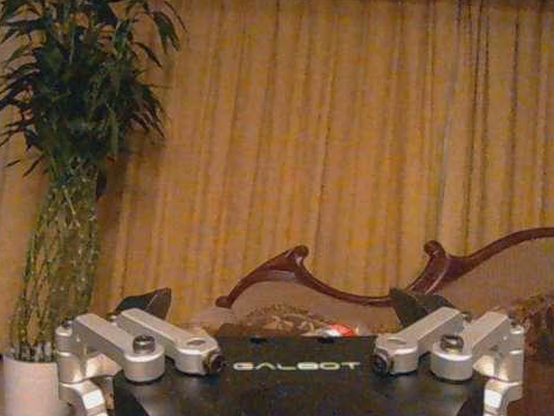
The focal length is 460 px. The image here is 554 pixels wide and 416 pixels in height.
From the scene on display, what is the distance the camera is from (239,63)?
256.3cm

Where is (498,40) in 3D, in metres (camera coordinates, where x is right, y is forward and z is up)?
(1.190, 2.481, 0.903)

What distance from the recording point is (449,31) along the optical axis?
248.1 cm

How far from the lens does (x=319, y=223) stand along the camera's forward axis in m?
2.52

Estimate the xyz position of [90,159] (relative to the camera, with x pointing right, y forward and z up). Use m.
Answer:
(-0.799, 1.941, 0.207)

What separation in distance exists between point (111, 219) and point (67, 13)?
1128 mm

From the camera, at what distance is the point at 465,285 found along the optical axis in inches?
75.71

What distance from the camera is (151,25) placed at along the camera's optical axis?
2.59m

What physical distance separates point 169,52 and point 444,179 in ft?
5.50

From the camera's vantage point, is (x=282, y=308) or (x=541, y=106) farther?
(x=541, y=106)

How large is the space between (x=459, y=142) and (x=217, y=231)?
138.4 centimetres

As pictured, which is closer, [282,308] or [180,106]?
[282,308]

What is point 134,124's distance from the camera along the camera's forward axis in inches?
100.48

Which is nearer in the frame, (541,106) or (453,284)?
(453,284)

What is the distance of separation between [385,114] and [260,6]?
3.064ft

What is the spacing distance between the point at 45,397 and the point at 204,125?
1.52 m

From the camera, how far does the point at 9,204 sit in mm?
2605

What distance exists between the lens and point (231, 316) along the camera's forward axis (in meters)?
1.89

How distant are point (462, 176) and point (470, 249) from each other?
0.38m

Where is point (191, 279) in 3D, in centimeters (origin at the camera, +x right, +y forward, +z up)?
(-47.6, 256.7, -39.5)

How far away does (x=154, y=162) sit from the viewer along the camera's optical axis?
2576mm
